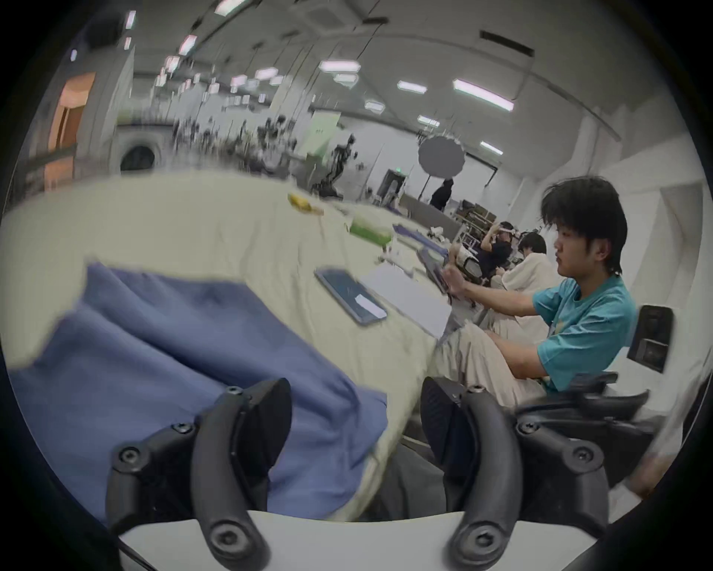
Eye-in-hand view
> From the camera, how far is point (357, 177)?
466.3 centimetres.
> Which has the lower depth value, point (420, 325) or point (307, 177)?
Point (420, 325).
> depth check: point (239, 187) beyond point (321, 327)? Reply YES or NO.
YES.
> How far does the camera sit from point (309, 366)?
20.8 centimetres.
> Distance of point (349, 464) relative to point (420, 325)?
29.8 centimetres.
